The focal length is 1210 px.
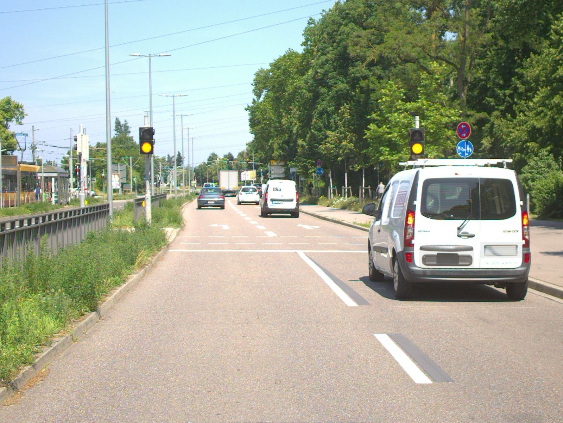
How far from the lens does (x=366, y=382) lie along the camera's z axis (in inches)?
368

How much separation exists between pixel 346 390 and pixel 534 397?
1.36 m

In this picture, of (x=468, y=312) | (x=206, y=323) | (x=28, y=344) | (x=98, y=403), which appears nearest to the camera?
(x=98, y=403)

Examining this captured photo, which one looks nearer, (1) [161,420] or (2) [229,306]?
(1) [161,420]

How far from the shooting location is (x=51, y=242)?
17.5 meters

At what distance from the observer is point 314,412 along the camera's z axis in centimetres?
813

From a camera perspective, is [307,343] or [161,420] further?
[307,343]

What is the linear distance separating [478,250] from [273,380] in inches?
251

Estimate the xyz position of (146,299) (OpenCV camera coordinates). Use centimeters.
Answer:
(-179, 116, 1600)

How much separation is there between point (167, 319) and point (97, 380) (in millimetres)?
4203

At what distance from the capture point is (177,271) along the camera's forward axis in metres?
21.1

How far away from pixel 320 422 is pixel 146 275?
11246 mm

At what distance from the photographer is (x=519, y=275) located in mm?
15260

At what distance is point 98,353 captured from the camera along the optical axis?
10832mm

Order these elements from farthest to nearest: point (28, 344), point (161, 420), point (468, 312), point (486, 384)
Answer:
point (468, 312), point (28, 344), point (486, 384), point (161, 420)

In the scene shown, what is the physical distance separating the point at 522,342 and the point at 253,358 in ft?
9.47

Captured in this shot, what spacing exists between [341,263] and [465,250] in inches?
331

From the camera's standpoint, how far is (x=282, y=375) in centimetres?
963

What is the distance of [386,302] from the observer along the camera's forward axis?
15.8 m

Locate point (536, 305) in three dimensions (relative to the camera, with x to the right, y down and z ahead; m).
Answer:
(3.31, 1.21, 15.71)

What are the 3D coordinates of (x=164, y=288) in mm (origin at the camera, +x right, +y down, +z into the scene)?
(-1720, 1117, 17721)

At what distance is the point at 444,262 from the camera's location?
50.6ft

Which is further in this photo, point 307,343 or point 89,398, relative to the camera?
point 307,343
